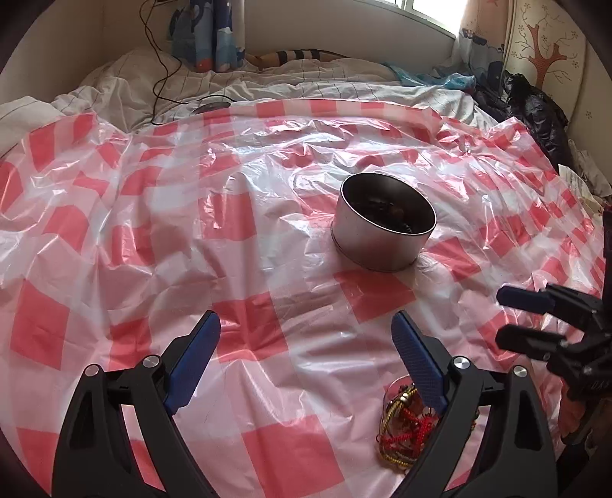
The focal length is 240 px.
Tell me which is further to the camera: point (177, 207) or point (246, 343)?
point (177, 207)

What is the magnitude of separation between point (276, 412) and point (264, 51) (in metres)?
1.06

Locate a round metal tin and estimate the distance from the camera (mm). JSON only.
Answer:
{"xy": [382, 245], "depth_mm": 192}

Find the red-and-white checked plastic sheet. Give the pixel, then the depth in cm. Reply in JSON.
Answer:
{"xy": [237, 226], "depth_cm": 21.6}

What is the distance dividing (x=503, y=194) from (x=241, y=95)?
2.189 feet

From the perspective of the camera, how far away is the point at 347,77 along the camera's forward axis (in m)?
0.66

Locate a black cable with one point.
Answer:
(167, 76)

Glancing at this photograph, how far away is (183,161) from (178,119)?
0.24 metres

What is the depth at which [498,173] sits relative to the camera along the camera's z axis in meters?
0.37

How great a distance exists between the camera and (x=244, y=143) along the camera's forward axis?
1.078 ft

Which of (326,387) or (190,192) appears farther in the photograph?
(190,192)

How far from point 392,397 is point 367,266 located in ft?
0.39

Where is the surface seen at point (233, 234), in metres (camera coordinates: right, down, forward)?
(-0.065, -0.014, 0.210)

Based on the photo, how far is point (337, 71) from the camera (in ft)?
2.19

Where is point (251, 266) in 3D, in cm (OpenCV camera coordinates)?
(-4.6, 1.5, 20.1)

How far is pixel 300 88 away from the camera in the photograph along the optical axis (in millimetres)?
573

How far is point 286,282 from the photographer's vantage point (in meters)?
0.20

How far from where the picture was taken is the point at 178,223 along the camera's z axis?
198mm

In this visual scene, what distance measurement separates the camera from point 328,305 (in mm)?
184

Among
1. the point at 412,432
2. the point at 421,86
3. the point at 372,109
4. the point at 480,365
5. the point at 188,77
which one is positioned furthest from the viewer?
the point at 421,86
